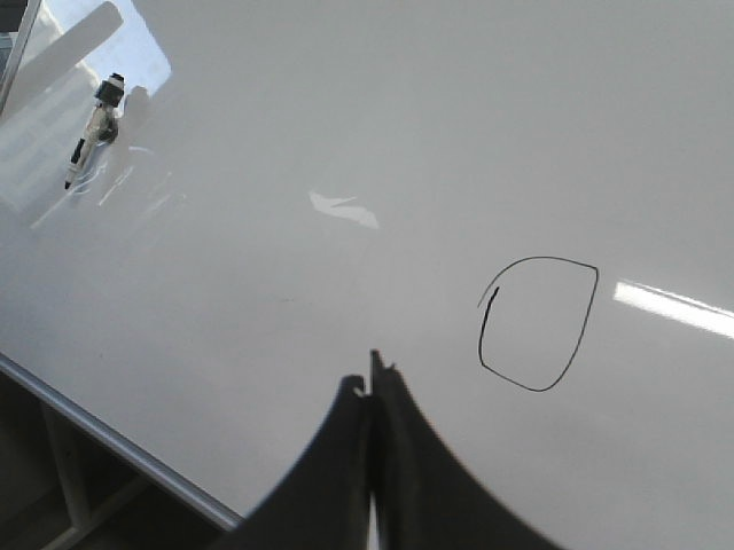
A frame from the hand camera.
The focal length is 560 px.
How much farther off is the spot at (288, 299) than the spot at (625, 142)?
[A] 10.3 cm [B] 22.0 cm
[A]
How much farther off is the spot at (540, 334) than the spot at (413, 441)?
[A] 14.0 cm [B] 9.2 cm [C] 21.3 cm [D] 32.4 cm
[D]
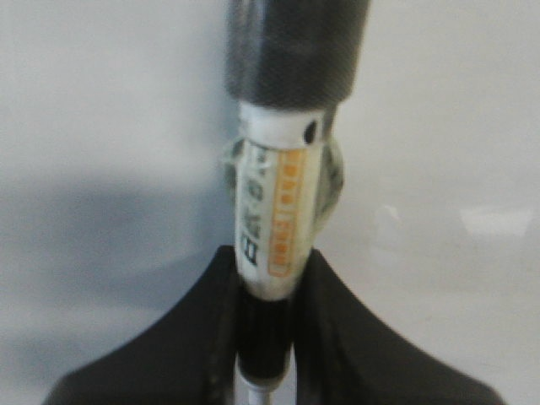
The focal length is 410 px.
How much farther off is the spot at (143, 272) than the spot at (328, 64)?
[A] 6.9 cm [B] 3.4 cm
[A]
